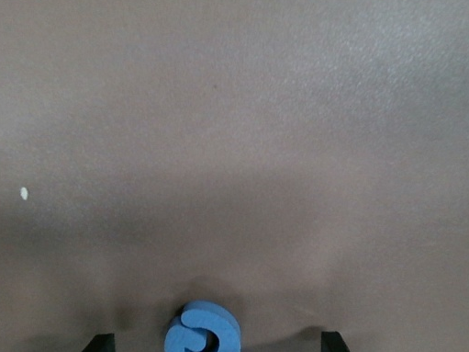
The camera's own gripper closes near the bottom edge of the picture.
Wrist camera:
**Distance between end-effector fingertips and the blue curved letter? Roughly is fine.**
About 0.02 m

